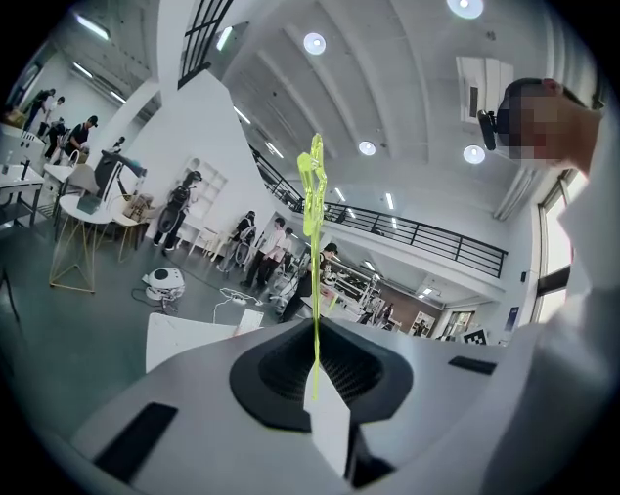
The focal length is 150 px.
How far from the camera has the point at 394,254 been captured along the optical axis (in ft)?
11.717

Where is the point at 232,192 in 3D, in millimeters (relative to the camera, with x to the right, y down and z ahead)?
(-1915, -1348, 3290)

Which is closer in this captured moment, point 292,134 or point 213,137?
point 213,137

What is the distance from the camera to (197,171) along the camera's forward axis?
7.197ft

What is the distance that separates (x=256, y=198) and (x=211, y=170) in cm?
137.4

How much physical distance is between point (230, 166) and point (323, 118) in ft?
14.089

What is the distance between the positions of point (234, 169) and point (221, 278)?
2550mm

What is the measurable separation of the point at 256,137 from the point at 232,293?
7.839 metres

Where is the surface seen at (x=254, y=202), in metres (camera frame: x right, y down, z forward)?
(-1.519, -1.237, 3.842)

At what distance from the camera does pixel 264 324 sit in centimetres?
205.5

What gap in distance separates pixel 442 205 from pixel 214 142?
7003 millimetres

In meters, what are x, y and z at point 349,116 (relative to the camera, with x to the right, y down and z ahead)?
(1.383, -4.674, 4.137)

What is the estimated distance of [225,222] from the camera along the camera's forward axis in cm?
340.8

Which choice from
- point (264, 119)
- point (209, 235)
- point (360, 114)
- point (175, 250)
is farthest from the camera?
point (264, 119)

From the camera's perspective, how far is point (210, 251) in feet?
10.921

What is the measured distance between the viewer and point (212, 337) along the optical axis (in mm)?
475

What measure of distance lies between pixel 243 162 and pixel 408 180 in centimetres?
554.1

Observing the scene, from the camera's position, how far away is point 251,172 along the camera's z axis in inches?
137.06

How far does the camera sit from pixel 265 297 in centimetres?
309.5

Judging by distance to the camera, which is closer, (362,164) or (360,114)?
(360,114)

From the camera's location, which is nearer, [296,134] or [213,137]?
[213,137]

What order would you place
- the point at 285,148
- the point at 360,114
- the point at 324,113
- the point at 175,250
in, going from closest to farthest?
the point at 175,250 < the point at 360,114 < the point at 324,113 < the point at 285,148

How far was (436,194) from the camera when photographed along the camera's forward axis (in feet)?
13.613
